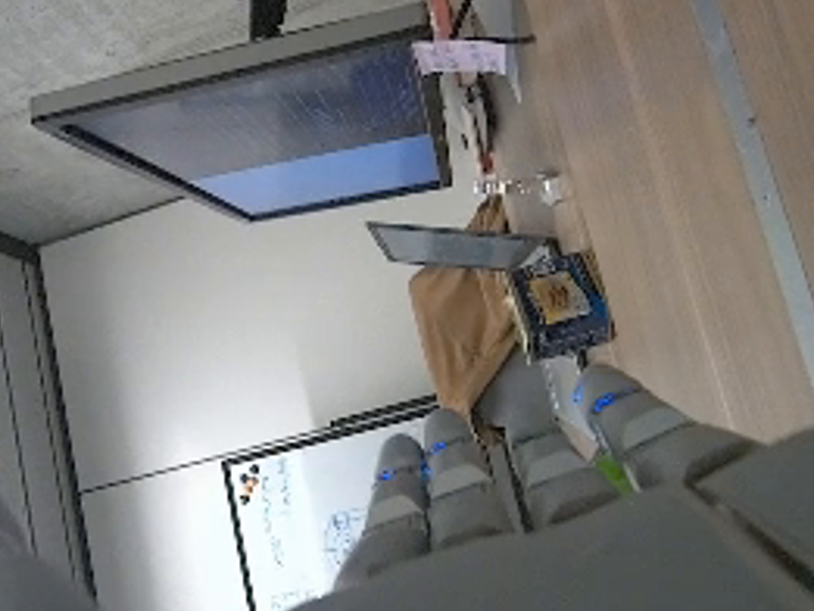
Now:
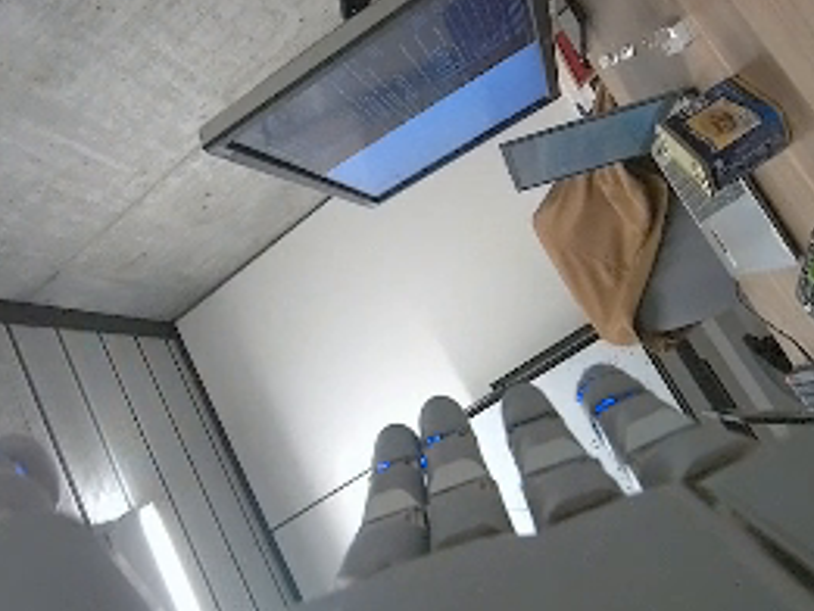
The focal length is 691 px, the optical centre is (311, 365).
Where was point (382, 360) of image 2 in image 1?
[240, 362]
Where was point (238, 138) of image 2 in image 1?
[78, 123]
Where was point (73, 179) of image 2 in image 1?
out of view
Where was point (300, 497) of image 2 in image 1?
[124, 467]
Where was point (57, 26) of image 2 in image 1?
out of view
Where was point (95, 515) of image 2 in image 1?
out of view
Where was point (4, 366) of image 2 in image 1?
out of view
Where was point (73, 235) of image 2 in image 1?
out of view
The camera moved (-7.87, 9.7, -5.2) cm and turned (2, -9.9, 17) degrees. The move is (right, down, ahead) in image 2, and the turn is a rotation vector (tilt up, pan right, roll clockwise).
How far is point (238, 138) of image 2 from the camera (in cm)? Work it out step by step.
Same point in image 1: (78, 123)
Lens distortion: small, but non-square pixels can throw off triangulation
Depth ≈ 77.4 cm
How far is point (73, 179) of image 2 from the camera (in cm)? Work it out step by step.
Same point in image 1: out of view, so can't triangulate
Depth ≈ 177.6 cm
